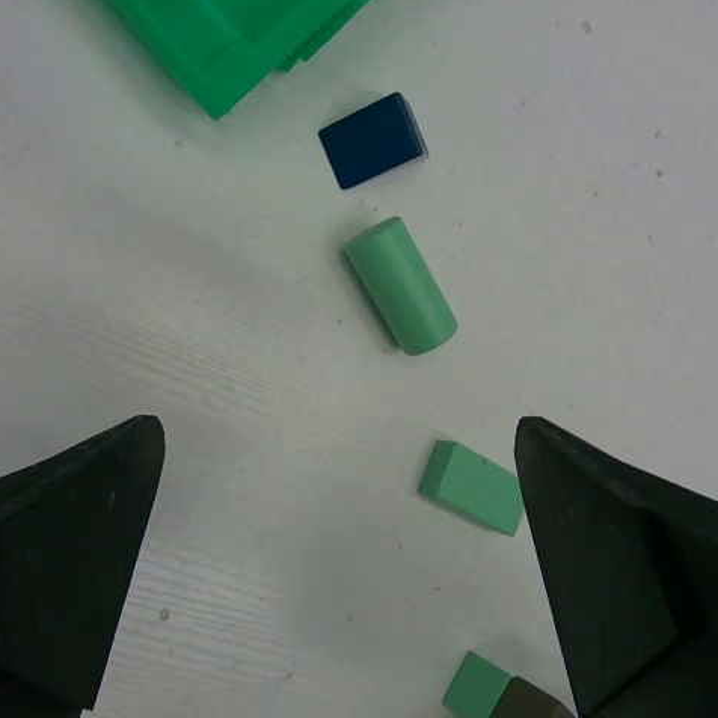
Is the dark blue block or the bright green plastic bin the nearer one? bright green plastic bin
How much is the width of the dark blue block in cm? 2.8
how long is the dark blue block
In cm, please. 4.2
